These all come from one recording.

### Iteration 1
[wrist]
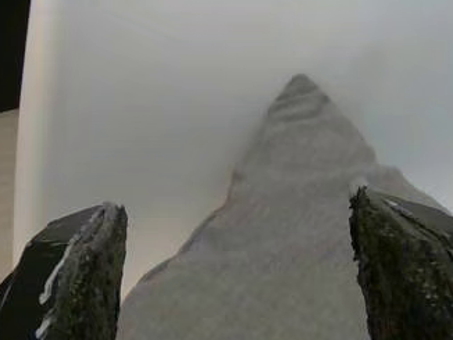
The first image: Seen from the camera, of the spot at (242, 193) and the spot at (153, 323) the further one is the spot at (242, 193).
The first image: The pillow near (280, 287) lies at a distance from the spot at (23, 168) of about 7 inches.

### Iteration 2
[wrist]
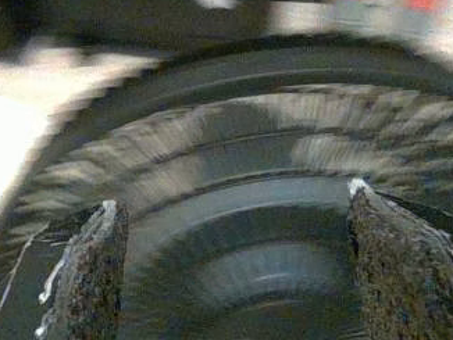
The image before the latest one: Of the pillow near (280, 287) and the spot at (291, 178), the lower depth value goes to the pillow near (280, 287).
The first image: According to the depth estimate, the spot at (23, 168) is 14 inches from the camera.
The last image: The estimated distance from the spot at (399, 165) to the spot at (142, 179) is 4 inches.
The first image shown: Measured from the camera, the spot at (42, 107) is 13 inches away.
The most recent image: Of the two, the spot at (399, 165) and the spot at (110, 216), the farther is the spot at (399, 165).
